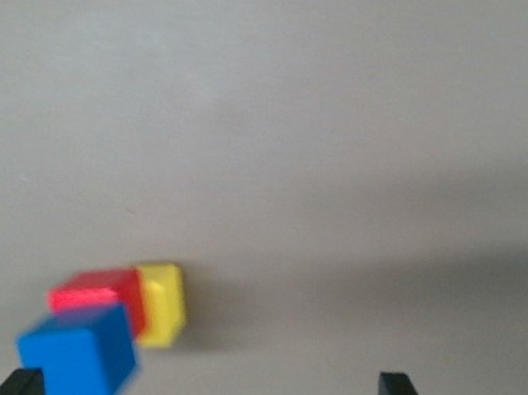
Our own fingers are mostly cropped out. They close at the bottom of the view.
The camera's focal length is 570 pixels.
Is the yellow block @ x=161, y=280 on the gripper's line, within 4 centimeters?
no
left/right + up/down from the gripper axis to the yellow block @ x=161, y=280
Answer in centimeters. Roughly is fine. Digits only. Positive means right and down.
-6, 5
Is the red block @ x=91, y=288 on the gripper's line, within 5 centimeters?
no
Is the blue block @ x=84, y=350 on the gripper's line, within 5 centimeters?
no
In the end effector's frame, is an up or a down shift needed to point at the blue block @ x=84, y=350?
down
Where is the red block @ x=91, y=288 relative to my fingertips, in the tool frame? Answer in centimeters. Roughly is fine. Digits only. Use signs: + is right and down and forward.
-10, 4, 21
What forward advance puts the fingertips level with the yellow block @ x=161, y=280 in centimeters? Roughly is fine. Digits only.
26
